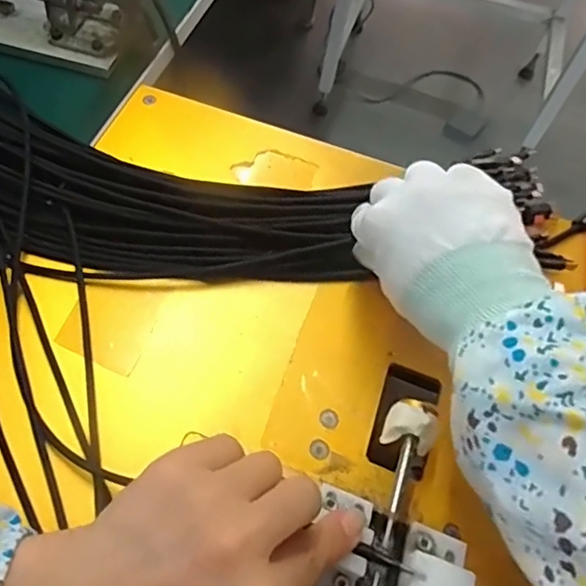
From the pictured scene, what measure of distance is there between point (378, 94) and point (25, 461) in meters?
1.510

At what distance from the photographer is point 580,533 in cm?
22.5

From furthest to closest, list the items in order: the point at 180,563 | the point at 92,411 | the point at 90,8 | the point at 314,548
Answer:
the point at 90,8 → the point at 92,411 → the point at 314,548 → the point at 180,563

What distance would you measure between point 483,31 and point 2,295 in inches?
66.00

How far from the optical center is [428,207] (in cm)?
29.7

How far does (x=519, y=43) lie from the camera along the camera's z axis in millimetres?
1668

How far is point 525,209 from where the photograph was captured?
0.414 meters

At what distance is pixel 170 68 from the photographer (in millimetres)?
1645

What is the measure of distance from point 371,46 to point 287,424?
5.254 ft

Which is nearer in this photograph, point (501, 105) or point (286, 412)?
point (286, 412)

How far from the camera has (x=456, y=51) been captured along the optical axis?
5.586 feet

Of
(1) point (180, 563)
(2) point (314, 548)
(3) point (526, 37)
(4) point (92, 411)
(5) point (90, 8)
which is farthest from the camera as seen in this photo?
(3) point (526, 37)

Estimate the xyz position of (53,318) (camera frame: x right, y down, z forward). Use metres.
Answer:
(-0.140, 0.015, 0.331)

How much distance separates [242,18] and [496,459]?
5.343 feet

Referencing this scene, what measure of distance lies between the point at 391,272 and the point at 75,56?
0.311m

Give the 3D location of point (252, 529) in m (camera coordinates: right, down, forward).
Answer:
(-0.016, 0.086, 0.228)

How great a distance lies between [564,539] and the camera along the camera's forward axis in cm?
22.8

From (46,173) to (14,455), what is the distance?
7.11 inches

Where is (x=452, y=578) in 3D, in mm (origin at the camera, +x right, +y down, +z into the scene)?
(66, 121, 278)

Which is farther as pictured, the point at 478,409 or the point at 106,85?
the point at 106,85

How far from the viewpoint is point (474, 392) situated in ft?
0.852

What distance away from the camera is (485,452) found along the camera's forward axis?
256 millimetres

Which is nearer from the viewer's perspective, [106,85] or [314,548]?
[314,548]
